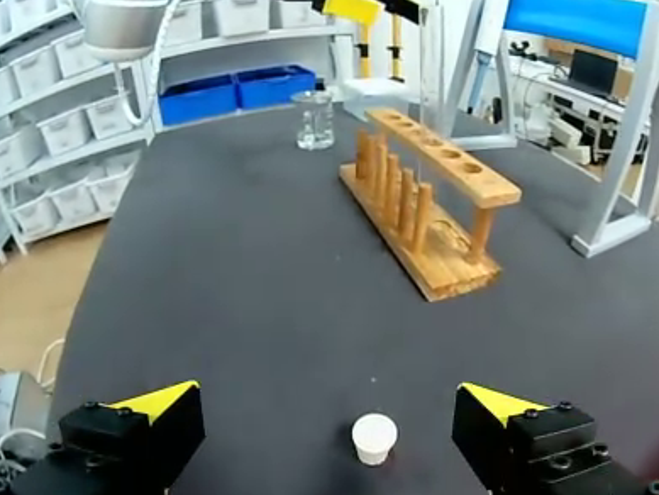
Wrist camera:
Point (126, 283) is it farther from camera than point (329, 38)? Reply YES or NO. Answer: NO
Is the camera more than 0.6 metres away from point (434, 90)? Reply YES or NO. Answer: NO
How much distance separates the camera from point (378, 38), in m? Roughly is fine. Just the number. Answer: 2.2
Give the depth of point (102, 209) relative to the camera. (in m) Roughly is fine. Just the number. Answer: 1.8
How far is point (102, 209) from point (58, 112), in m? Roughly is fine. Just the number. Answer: 0.8
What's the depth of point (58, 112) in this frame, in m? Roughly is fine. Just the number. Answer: 1.8
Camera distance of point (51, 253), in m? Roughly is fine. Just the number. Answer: 1.7
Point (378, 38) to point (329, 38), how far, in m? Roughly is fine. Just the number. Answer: 0.3
